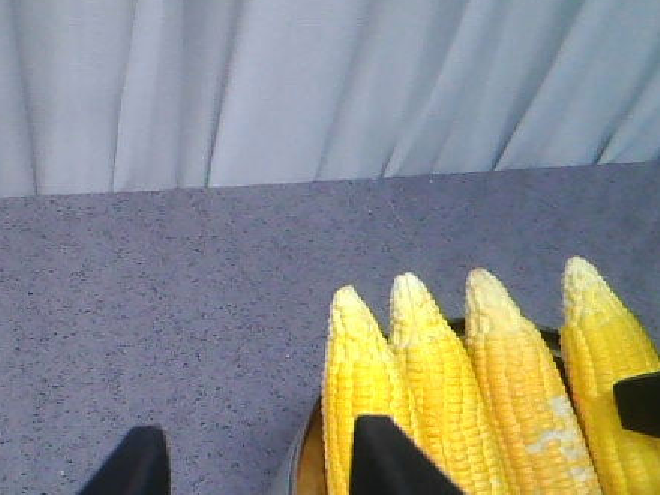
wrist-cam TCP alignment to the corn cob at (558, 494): Right by 13.8 cm, down by 13.8 cm
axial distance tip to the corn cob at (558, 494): 17.3 cm
